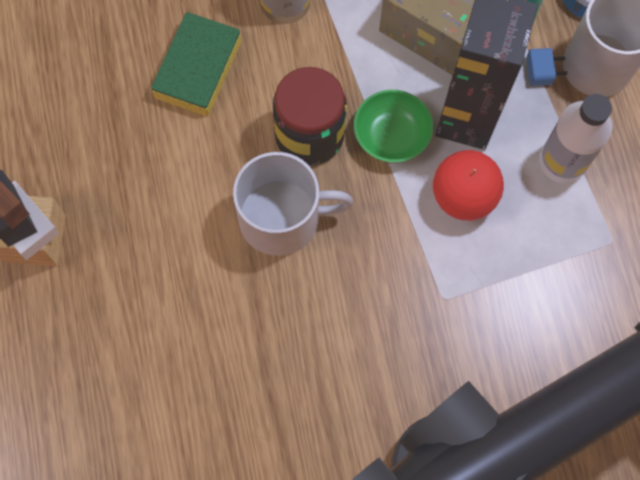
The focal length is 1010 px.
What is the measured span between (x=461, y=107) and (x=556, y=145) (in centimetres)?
11.1

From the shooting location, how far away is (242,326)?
3.605 feet

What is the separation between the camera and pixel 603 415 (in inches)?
34.24

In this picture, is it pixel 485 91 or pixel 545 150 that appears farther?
pixel 545 150

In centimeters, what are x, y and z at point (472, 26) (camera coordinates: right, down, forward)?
(14.7, -20.5, 97.6)

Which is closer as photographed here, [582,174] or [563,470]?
[563,470]

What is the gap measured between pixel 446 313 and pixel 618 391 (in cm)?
26.2

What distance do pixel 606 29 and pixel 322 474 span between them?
2.002 ft

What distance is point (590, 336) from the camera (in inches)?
43.29

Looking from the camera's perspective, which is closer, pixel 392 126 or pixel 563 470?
pixel 563 470

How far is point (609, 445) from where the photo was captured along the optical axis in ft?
3.49

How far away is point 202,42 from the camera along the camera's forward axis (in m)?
1.17

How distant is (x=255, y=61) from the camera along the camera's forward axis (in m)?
1.20

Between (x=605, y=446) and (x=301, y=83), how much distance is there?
499mm

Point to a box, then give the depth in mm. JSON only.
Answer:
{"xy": [486, 70], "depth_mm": 991}

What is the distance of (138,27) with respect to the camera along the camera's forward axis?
120.7cm

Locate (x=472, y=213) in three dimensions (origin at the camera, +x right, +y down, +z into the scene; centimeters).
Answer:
(16.4, -2.8, 108.9)

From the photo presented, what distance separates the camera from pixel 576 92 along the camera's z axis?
3.896 feet

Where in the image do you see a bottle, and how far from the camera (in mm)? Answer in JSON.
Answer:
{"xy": [577, 139], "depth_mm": 1051}
